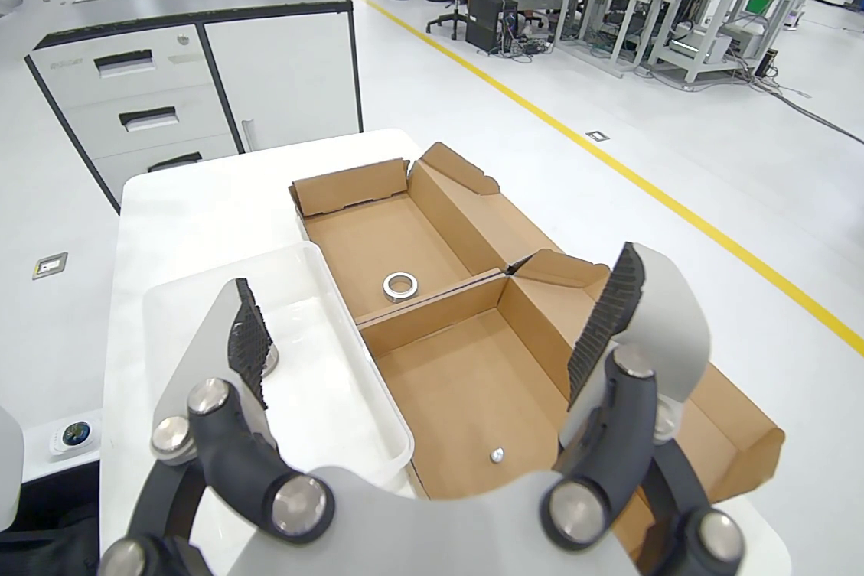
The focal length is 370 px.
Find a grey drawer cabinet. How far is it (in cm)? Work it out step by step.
Position in the image: (202, 68)
Opposite edges: (56, 116), (353, 27)
Apparent span = sqrt((353 - 56)^2 + (116 - 27)^2) = 310 px
Real span: about 76.8 cm
Distance = focal length * real span / apparent span = 370 * 76.8 / 310 = 91.7 cm
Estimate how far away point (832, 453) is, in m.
1.057
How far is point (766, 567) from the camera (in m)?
0.338
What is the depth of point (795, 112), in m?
2.960
